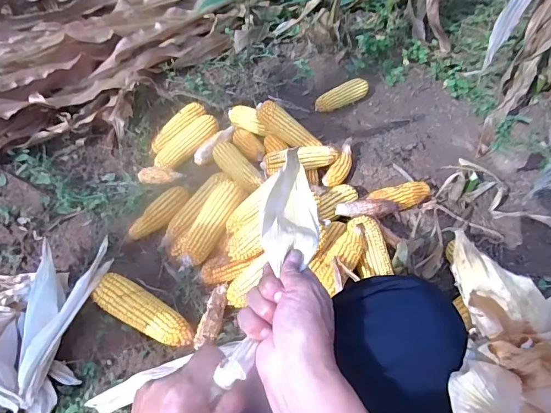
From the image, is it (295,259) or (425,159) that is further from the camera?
(425,159)

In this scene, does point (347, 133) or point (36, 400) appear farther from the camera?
point (347, 133)

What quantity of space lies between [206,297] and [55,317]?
26.1cm

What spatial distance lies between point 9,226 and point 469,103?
4.456ft

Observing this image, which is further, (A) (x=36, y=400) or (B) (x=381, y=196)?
(B) (x=381, y=196)

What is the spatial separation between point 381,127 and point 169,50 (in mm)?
717

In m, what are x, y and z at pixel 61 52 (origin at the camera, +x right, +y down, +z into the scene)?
(-0.588, -0.424, 1.108)

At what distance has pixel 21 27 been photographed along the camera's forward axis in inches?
50.08

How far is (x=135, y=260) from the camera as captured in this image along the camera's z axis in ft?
2.678

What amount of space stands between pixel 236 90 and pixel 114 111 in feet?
1.229

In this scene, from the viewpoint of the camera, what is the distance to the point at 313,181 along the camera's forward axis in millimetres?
953

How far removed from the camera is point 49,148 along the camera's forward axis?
3.348 ft

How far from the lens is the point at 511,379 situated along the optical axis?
256 mm

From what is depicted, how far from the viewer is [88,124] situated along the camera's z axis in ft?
3.472

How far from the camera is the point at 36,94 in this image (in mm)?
1012

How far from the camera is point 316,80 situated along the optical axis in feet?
4.211

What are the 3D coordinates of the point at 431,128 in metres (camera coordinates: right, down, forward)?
(0.484, -0.243, 1.252)

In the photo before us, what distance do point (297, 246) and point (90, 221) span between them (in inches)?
26.24

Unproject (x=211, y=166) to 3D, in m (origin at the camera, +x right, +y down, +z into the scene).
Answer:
(-0.160, -0.102, 1.010)

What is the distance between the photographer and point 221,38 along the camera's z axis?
1.340 m

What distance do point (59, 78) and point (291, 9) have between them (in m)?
0.892

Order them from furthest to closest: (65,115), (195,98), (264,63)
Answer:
(264,63) > (195,98) > (65,115)

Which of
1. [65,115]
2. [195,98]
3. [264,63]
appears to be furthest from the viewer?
[264,63]
